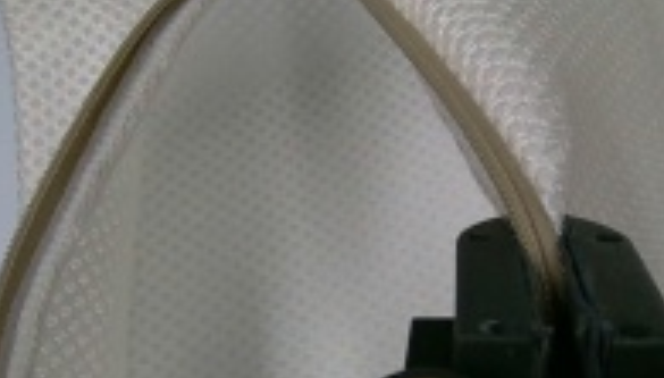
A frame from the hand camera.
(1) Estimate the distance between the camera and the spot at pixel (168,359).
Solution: 177 mm
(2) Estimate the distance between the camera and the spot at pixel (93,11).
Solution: 204 mm
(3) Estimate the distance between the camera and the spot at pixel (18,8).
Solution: 210 mm
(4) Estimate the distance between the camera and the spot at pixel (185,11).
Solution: 197 mm
